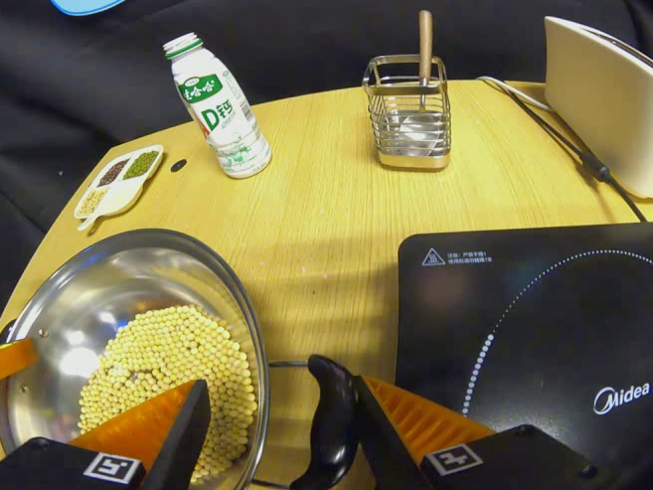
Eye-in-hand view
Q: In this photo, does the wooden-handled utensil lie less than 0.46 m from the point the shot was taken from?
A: Yes
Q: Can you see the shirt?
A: No
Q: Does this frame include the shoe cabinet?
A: No
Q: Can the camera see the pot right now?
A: Yes
